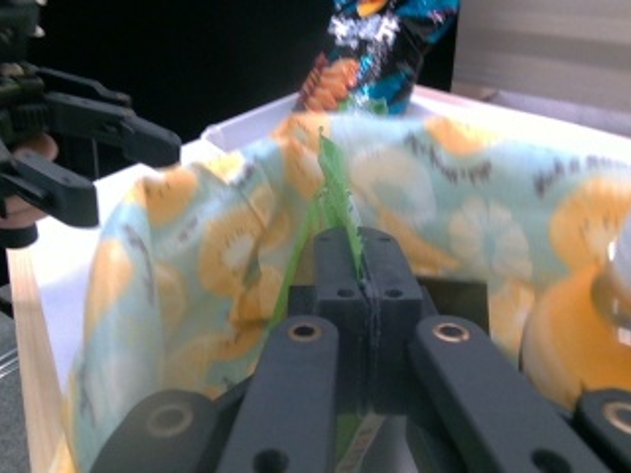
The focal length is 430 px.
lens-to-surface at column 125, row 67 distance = 96.7 centimeters
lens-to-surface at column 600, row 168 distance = 12.5 centimeters
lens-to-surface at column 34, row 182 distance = 18.6 centimeters
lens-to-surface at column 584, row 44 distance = 132.2 centimeters
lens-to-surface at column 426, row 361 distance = 7.1 centimeters
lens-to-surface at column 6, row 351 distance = 132.0 centimeters
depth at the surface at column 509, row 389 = 6.2 centimeters
